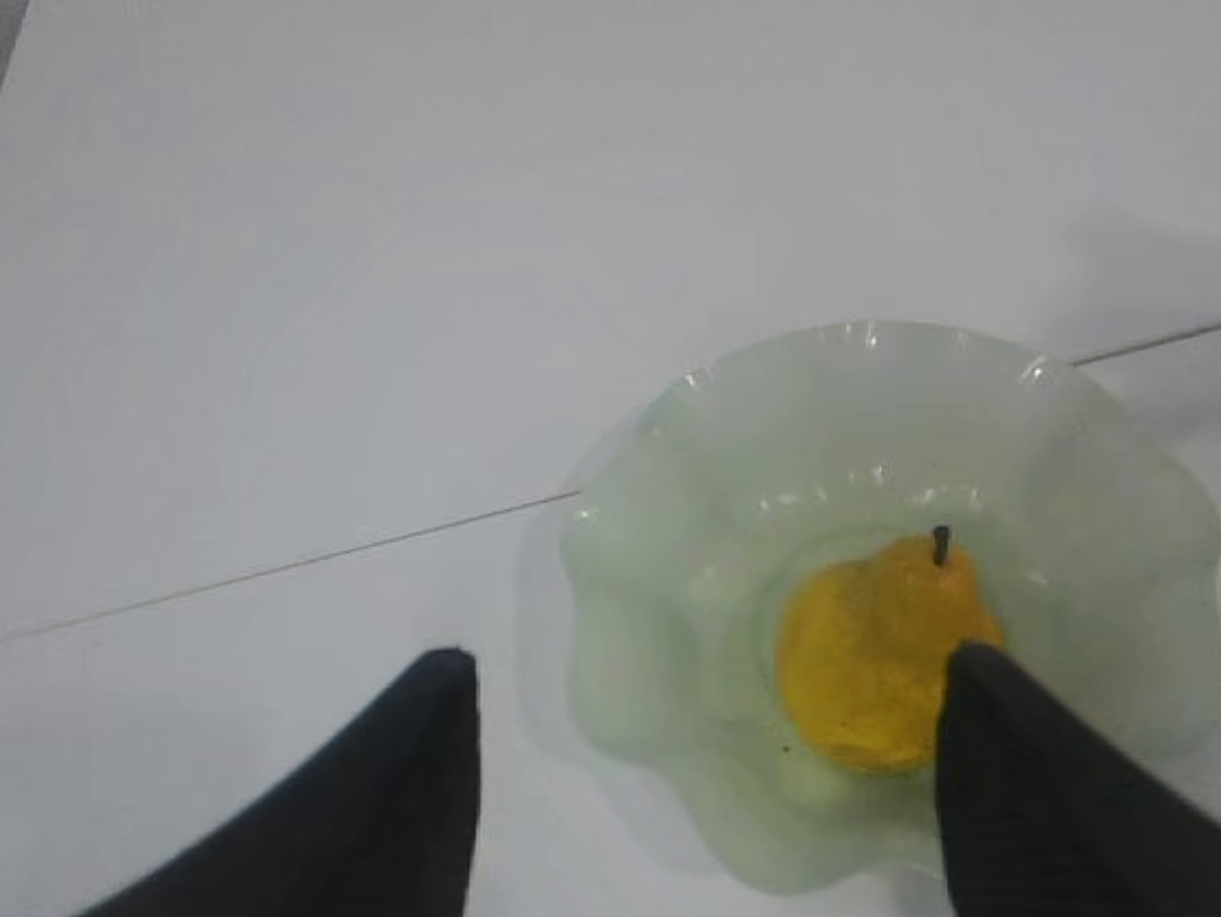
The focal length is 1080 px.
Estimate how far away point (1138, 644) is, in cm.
35.6
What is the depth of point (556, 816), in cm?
37.8
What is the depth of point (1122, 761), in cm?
9.2
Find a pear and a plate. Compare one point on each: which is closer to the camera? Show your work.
Pear: at (880, 651), depth ~ 32.6 cm
Plate: at (1083, 452), depth ~ 39.0 cm
Compare the depths: 32.6 < 39.0
Closer to the camera: pear
